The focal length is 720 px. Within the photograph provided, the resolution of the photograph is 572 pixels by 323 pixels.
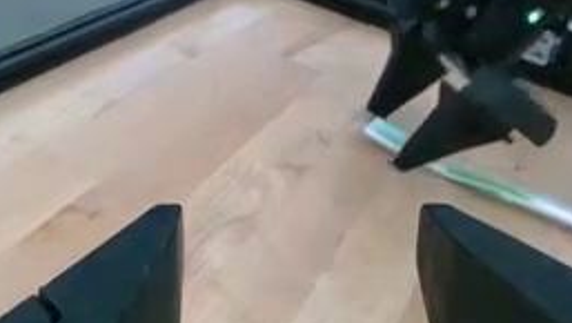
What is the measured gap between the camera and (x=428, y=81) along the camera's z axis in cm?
55.6

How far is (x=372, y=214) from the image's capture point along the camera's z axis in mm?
466

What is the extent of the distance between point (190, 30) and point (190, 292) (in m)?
0.33

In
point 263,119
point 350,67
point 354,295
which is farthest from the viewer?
point 350,67

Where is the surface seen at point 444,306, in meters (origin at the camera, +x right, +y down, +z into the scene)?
(0.021, 0.019, 0.100)

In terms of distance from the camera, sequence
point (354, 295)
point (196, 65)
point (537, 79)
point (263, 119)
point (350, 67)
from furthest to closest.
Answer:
point (537, 79) > point (350, 67) > point (196, 65) > point (263, 119) > point (354, 295)

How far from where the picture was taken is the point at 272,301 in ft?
1.25

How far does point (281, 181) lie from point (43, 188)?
151 mm

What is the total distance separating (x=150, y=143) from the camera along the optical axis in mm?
475

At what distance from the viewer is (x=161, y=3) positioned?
0.65 m

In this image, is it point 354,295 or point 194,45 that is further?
point 194,45

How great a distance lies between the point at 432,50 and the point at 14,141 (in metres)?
0.30

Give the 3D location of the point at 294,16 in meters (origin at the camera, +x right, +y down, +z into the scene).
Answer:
(0.008, -0.148, 0.729)

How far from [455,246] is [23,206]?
343 millimetres

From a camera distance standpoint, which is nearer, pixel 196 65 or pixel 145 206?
pixel 145 206

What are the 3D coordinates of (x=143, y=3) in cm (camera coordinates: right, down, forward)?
(-12.9, -14.2, 63.3)

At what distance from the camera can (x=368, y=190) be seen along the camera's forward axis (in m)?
0.49

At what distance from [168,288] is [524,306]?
4.1cm

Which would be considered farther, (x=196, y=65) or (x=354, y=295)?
(x=196, y=65)

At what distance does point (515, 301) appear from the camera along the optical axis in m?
0.08

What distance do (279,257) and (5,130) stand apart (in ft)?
0.63

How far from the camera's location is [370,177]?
50.5 centimetres

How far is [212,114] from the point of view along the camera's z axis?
526mm
